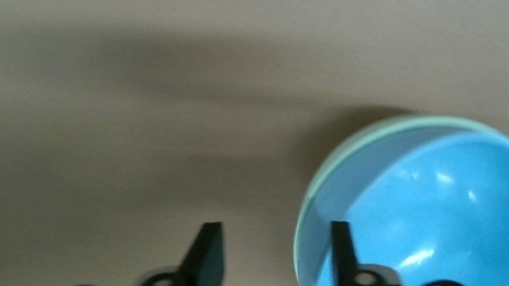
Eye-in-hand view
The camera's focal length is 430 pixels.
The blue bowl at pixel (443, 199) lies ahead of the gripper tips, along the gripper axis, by 0.080 metres.
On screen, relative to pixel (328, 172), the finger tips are lower.
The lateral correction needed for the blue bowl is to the right.
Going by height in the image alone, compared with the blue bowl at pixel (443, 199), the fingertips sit lower.
